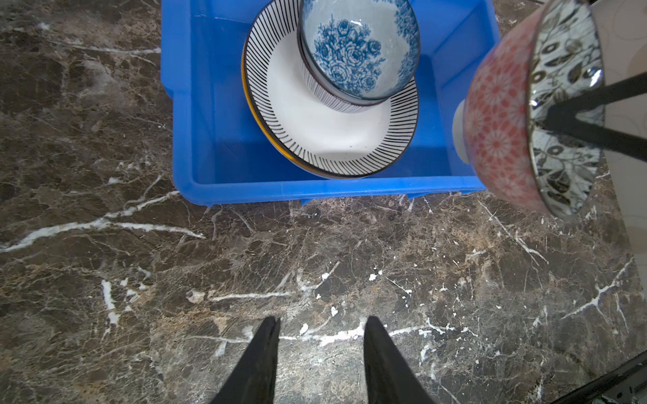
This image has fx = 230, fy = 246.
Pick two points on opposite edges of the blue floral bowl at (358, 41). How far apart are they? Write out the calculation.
Physical span: about 11.2 cm
Edge pixels: (301, 56), (419, 56)
Apparent span = 419 - 301 = 118 px
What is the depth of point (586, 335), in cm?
39.0
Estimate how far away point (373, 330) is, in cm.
8.5
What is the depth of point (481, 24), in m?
0.298
